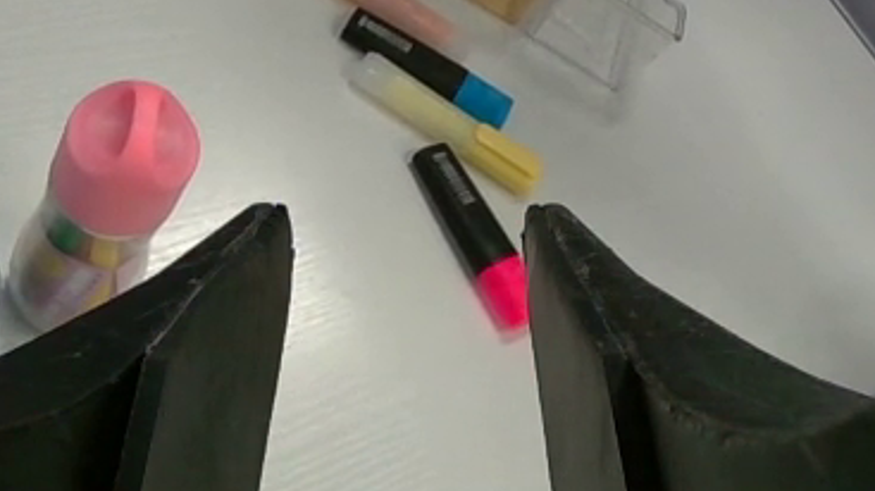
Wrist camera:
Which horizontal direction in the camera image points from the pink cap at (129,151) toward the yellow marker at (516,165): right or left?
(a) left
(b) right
(b) right
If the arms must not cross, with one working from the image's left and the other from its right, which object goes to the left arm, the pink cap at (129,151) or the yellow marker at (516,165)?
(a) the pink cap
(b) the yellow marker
(a) the pink cap
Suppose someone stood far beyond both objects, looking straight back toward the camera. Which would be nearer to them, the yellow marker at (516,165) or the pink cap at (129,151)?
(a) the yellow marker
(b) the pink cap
(a) the yellow marker
